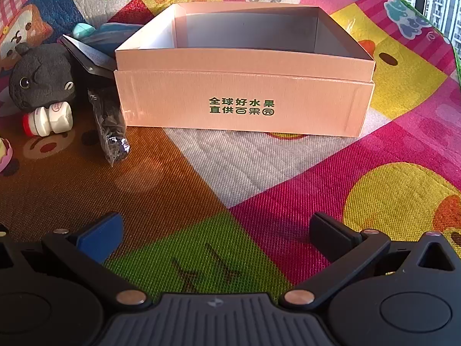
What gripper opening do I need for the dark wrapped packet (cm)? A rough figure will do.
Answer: 2 cm
